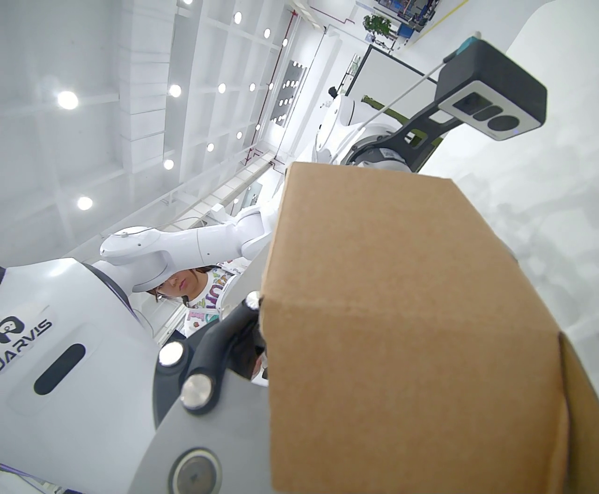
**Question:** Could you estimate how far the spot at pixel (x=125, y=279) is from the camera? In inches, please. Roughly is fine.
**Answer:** 17 inches.

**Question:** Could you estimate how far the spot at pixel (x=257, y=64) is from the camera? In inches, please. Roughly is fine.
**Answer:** 189 inches.

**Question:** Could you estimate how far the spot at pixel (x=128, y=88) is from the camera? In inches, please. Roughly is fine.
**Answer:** 125 inches.

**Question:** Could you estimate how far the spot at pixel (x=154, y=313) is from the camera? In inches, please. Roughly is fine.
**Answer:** 161 inches.

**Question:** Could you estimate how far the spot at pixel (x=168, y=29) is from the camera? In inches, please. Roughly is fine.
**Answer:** 126 inches.

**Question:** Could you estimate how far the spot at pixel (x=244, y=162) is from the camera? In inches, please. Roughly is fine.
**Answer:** 232 inches.

